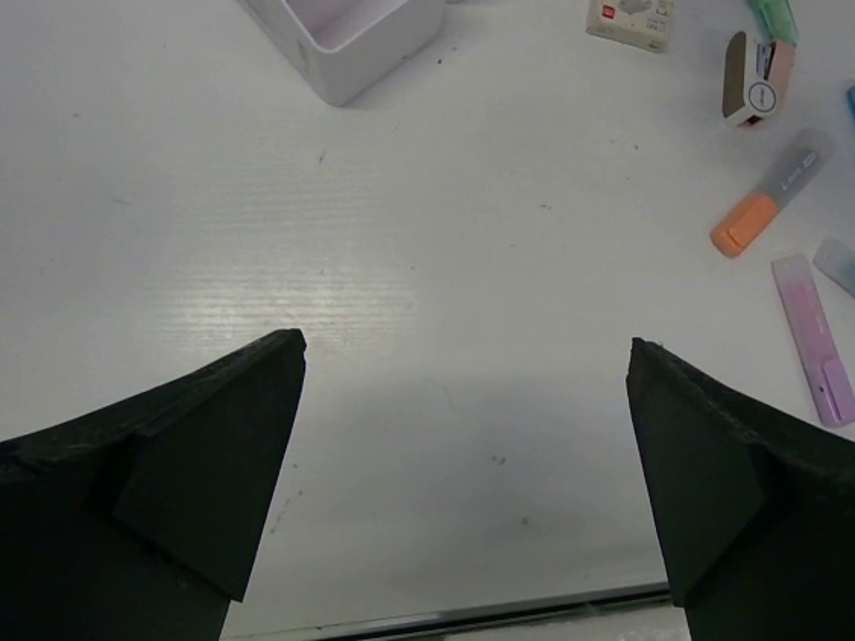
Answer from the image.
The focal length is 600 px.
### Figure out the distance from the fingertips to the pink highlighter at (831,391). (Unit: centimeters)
34.3 cm.

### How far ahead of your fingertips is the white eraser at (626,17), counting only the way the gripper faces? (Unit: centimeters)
The white eraser at (626,17): 30.6 cm.

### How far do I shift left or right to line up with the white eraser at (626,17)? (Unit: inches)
Roughly 3.8 in right.

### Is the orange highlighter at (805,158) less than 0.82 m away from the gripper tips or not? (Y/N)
Y.

